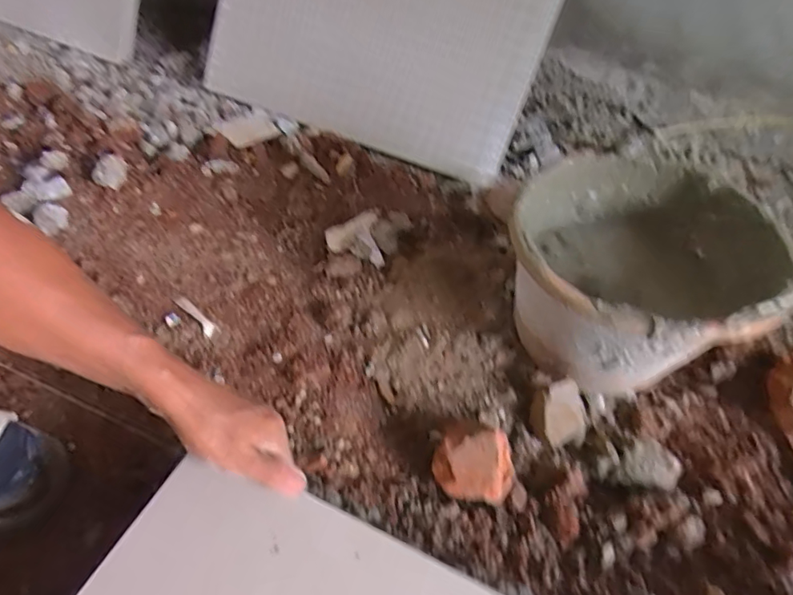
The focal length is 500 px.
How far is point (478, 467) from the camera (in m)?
0.501
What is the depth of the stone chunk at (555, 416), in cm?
56.1
